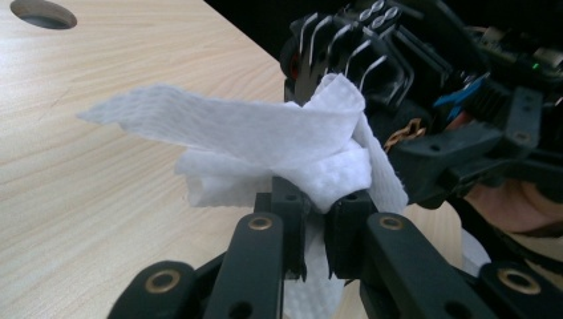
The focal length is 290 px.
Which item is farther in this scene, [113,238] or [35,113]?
[35,113]

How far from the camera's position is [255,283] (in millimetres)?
52

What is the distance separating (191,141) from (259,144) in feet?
0.077

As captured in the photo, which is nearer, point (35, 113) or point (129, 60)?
point (35, 113)

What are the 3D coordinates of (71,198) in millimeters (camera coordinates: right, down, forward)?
(-137, 25, 186)

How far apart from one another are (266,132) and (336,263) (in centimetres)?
4.4

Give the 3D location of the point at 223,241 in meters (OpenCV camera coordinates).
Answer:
(-0.044, 0.062, 0.220)

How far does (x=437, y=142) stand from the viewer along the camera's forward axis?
0.282 ft

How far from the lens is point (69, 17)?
0.300 meters

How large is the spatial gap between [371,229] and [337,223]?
0.011 metres

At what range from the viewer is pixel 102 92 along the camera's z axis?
253 millimetres

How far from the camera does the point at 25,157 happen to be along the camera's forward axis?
18.9cm

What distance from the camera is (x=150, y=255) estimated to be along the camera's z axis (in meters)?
0.188

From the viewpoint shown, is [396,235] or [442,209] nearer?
[396,235]

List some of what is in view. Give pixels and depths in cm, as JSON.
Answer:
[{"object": "crumpled white wipe", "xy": [266, 140], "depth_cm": 9.1}]

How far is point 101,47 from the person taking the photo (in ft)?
0.948

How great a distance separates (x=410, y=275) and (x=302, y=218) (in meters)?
0.032

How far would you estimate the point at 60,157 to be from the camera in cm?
19.9
